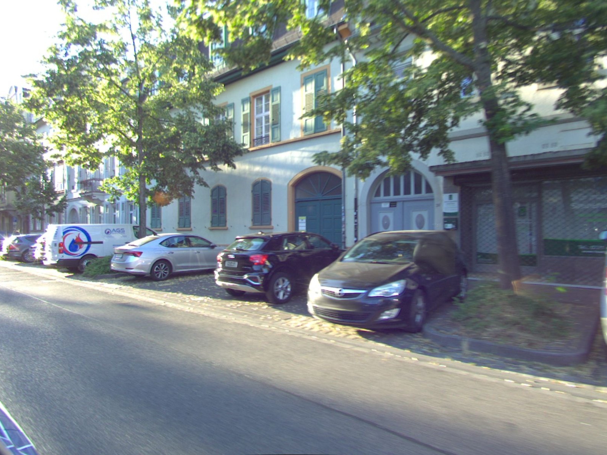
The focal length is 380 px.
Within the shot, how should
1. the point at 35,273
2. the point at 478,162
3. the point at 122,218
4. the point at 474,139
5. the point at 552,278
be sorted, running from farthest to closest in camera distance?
the point at 122,218
the point at 35,273
the point at 474,139
the point at 478,162
the point at 552,278

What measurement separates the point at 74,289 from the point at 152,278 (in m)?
2.10

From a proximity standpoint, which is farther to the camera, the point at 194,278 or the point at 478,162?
the point at 194,278

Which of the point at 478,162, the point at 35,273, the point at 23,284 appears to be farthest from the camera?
the point at 35,273

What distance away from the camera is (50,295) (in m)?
9.58

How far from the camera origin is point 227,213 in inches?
735

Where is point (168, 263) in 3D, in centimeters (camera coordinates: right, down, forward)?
(-442, 114, 1223)

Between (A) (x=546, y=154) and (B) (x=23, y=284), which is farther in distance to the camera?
(B) (x=23, y=284)

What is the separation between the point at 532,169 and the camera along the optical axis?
33.7 ft

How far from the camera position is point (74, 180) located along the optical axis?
3291 cm

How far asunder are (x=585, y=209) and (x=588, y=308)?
15.0 ft

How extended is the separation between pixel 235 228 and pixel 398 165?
1062 centimetres

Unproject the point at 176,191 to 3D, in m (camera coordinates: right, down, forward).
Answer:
(-5.24, -1.44, 15.51)

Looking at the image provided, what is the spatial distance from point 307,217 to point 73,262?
9102mm

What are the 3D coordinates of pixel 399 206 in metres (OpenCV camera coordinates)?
(3.27, -0.69, 13.01)

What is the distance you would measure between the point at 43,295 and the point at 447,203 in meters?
11.6

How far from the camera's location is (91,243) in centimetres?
1448

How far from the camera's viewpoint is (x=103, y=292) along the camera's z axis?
10.4m

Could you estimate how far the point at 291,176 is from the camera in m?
15.9

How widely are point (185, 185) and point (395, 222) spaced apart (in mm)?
8339

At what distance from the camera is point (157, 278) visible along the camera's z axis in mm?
11710

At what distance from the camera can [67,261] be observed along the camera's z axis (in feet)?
45.5

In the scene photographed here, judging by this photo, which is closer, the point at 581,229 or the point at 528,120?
the point at 528,120
